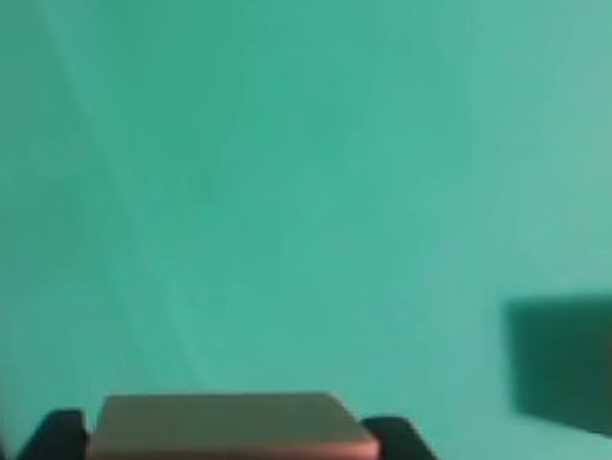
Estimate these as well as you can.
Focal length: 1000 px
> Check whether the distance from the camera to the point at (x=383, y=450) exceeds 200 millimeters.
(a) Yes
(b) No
(b) No
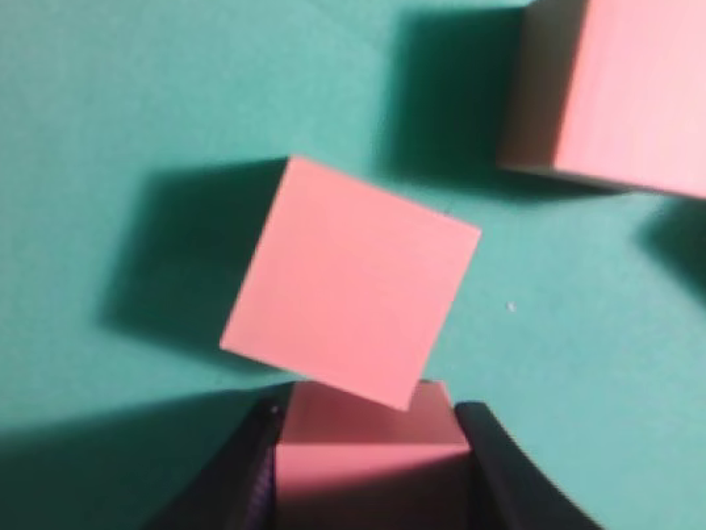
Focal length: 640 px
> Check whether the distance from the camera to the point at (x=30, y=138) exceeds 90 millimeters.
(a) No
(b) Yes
(b) Yes
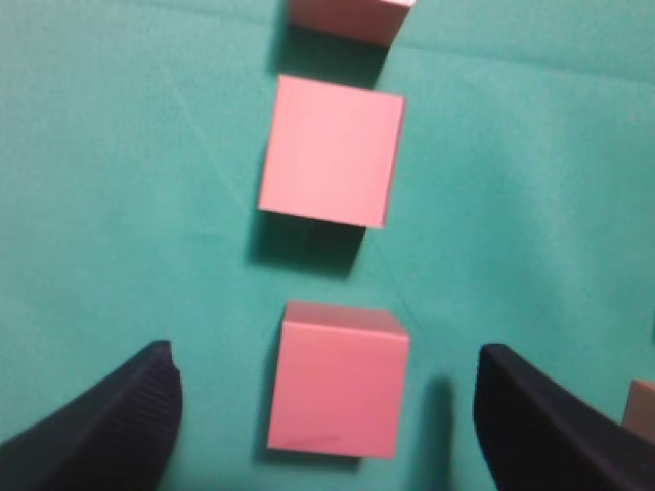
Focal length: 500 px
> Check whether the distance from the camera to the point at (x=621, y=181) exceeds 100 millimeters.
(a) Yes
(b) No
(a) Yes
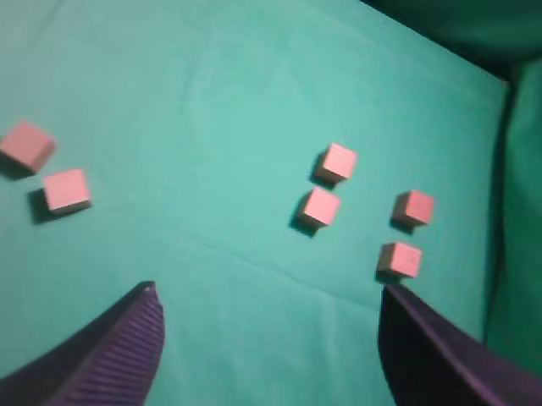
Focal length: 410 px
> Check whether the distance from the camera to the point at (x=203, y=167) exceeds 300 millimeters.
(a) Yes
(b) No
(a) Yes
